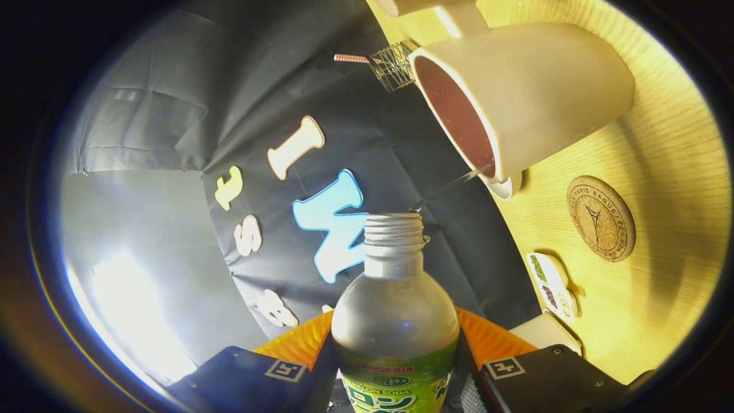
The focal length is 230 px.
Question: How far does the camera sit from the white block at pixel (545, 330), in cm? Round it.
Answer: 27 cm

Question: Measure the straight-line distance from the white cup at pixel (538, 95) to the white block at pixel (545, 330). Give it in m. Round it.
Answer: 0.47 m

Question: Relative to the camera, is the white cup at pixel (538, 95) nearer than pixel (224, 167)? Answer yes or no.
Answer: yes

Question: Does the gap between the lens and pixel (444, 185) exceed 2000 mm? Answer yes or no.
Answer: no

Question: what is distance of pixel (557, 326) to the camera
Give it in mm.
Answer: 253 mm

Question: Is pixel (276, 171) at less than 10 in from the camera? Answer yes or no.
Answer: no

